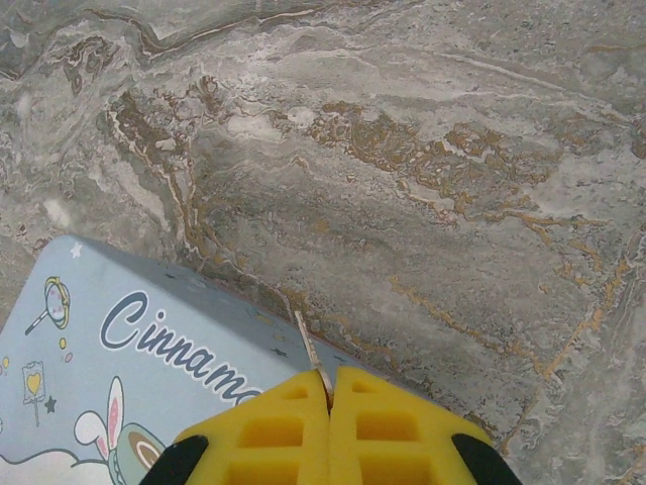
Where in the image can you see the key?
(308, 349)

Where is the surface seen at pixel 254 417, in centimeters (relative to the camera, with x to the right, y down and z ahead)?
(-1.3, 3.2, 7.1)

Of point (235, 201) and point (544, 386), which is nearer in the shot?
point (544, 386)

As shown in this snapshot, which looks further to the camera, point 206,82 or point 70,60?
point 70,60

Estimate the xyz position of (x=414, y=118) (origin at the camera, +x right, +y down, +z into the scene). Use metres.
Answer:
(0.045, -0.062, 0.197)

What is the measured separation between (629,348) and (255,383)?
0.140 metres

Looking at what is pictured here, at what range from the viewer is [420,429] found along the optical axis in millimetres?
66

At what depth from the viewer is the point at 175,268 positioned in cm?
20.3

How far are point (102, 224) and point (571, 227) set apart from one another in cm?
26.4

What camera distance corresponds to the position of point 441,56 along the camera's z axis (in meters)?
0.199

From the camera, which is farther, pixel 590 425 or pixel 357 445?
pixel 590 425

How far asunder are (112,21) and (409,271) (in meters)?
0.293

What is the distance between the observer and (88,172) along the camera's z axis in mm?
270

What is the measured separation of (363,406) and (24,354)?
15.1cm

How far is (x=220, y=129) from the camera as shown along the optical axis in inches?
9.37

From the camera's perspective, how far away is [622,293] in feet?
0.500

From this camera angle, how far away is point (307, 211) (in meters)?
0.206

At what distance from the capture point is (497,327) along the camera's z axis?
0.165 m
